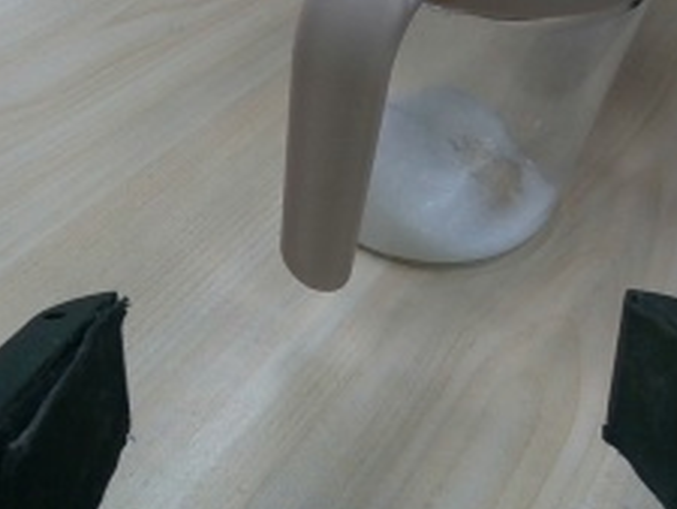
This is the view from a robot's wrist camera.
Q: Estimate how far from the lens the surface at [651, 332] is. Roughly is fine.
A: 84mm
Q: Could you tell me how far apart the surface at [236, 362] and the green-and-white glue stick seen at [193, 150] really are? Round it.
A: not in frame
Q: Work out how far the surface at [672, 347] is from the camera's viewpoint. Roughly is fine.
A: 80mm
Q: At which pixel can you see the jar, and how far away, in millimeters?
A: [479, 112], 152mm
